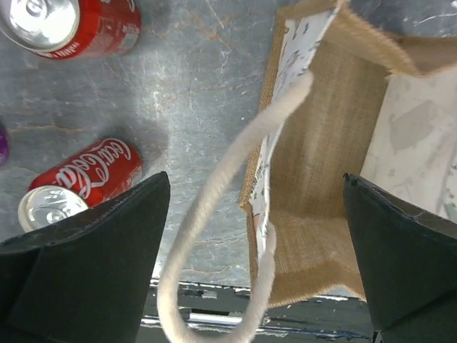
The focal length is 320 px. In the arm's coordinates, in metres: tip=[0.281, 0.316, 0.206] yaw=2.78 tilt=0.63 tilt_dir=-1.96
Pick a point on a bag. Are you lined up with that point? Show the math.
Bag: at (378, 115)
Where the gripper would land if lowered straight down: (252, 118)
Offset right in the picture ≈ 0.137 m
Offset up in the picture ≈ 0.003 m
Picture right, in the arm's axes = (cos(yaw), sin(yaw)) = (cos(2.78), sin(2.78)) = (-0.935, 0.354)
Picture up, in the arm's axes = (-sin(yaw), cos(yaw)) = (-0.354, -0.935)
Move = offset right · picture right + offset up · picture up = 0.137 · (-0.935, 0.354) + 0.003 · (-0.354, -0.935) = (-0.129, 0.046) m
Goal = tip + move = (0.281, 0.316) + (-0.129, 0.046) = (0.152, 0.362) m
Distance to move = √((-0.129)² + 0.046²) = 0.137 m
Lined up (within 0.02 m)? 0.137 ≥ 0.02, so no
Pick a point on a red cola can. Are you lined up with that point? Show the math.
Red cola can: at (105, 169)
Where the gripper would land if lowered straight down: (252, 118)
Offset right in the picture ≈ -0.126 m
Offset up in the picture ≈ -0.032 m
Picture right, in the arm's axes = (cos(yaw), sin(yaw)) = (cos(2.78), sin(2.78)) = (-0.935, 0.354)
Picture up, in the arm's axes = (-sin(yaw), cos(yaw)) = (-0.354, -0.935)
Move = offset right · picture right + offset up · picture up = -0.126 · (-0.935, 0.354) + (-0.032) · (-0.354, -0.935) = (0.129, -0.015) m
Goal = tip + move = (0.281, 0.316) + (0.129, -0.015) = (0.410, 0.301) m
Distance to move = √(0.129² + (-0.015)²) = 0.130 m
Lined up (within 0.02 m)? 0.130 ≥ 0.02, so no
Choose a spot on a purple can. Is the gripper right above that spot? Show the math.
Purple can: at (4, 142)
Where the gripper would land if lowered straight down: (252, 118)
Offset right in the picture ≈ -0.256 m
Offset up in the picture ≈ -0.022 m
Picture right, in the arm's axes = (cos(yaw), sin(yaw)) = (cos(2.78), sin(2.78)) = (-0.935, 0.354)
Picture up, in the arm's axes = (-sin(yaw), cos(yaw)) = (-0.354, -0.935)
Move = offset right · picture right + offset up · picture up = -0.256 · (-0.935, 0.354) + (-0.022) · (-0.354, -0.935) = (0.247, -0.070) m
Goal = tip + move = (0.281, 0.316) + (0.247, -0.070) = (0.528, 0.246) m
Distance to move = √(0.247² + (-0.070)²) = 0.257 m
Lined up (within 0.02 m)? 0.257 ≥ 0.02, so no
